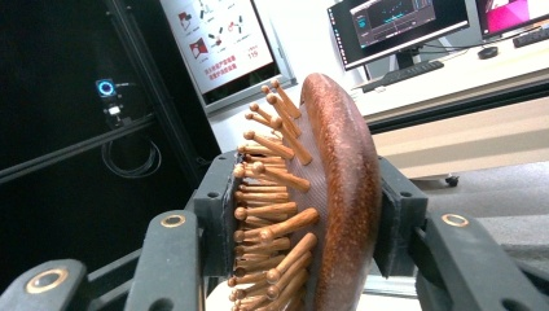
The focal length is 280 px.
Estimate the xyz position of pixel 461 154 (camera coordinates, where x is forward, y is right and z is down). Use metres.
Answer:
(1.168, 0.785, -0.002)

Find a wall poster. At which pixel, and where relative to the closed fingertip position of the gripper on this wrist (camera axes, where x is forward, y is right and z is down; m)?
(215,39), offset (1.305, -0.302, -0.591)

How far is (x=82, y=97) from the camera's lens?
120.0 cm

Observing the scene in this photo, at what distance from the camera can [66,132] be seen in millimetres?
1149

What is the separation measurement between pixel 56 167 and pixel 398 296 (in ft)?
4.191

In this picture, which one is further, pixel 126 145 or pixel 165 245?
pixel 126 145

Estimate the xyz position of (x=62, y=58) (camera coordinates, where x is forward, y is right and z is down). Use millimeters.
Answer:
(1157, -875, -400)

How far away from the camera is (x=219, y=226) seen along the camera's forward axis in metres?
0.081

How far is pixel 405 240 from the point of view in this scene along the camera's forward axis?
81 millimetres

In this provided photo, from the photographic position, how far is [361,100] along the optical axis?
50.48 inches

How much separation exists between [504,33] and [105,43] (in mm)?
1746

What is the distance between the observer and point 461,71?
1091mm

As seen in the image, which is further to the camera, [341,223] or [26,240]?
[26,240]

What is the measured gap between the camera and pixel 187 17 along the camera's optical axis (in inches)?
56.09

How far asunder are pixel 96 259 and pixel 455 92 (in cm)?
155.3

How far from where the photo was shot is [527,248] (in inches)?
43.73

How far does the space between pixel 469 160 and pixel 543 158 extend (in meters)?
0.227

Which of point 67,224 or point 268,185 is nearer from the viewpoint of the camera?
point 268,185
